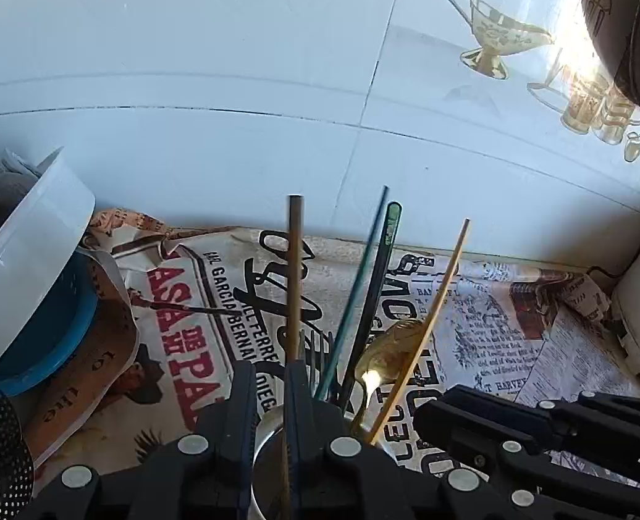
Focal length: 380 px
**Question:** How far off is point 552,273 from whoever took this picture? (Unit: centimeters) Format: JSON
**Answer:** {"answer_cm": 46}

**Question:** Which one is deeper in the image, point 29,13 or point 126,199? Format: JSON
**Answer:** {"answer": "point 126,199"}

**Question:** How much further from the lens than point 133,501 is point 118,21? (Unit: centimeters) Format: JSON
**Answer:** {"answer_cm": 16}

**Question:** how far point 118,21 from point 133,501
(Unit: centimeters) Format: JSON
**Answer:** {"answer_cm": 30}

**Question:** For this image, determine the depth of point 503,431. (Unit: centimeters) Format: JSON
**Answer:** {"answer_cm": 12}

